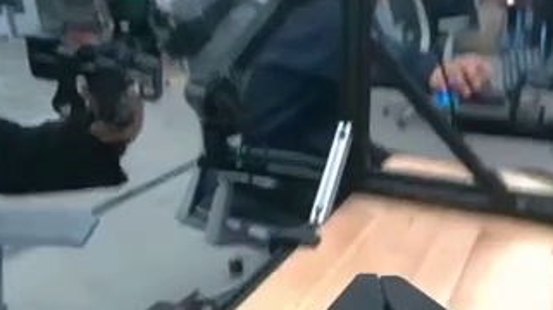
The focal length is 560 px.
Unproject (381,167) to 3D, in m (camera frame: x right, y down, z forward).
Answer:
(0.168, 0.021, 0.878)

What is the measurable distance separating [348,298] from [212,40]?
0.857 m

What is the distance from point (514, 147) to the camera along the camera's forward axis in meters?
0.998

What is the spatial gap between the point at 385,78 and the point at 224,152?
0.965 ft

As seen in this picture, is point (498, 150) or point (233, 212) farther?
point (233, 212)

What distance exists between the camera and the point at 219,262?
2.233 m

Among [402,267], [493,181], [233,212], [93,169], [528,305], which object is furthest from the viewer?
[233,212]

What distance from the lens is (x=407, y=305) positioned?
0.086 meters

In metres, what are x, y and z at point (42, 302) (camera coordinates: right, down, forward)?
(-0.819, 0.523, 2.030)

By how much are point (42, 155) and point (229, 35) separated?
331 millimetres

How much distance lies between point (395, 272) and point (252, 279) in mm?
159

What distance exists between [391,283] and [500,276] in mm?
556

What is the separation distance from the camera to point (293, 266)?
640mm

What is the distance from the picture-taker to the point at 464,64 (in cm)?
107.8

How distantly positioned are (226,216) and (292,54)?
0.485 meters

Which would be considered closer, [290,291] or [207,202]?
[290,291]

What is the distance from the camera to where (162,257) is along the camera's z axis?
7.539 feet

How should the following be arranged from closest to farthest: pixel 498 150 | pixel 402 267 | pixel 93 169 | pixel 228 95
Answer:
pixel 402 267 < pixel 93 169 < pixel 228 95 < pixel 498 150

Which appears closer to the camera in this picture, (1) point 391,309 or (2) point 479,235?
(1) point 391,309

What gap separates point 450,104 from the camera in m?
1.004

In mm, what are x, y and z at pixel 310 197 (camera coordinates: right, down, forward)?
(54, 64, 842)

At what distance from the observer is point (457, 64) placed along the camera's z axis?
107.7cm

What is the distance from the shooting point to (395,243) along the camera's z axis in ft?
2.221
